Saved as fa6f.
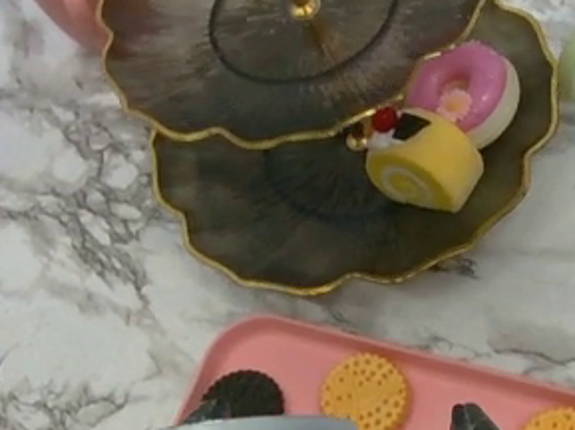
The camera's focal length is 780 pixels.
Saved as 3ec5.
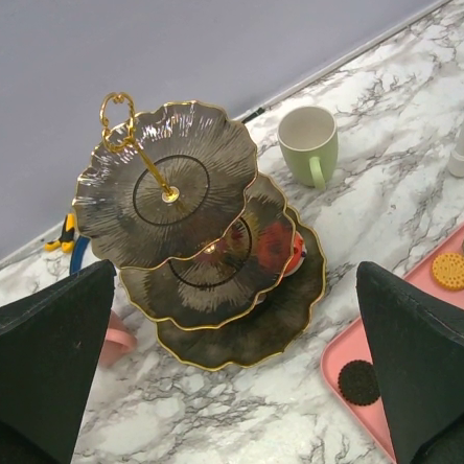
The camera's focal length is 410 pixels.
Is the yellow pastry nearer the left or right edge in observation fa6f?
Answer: right
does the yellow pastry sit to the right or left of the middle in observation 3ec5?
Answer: right
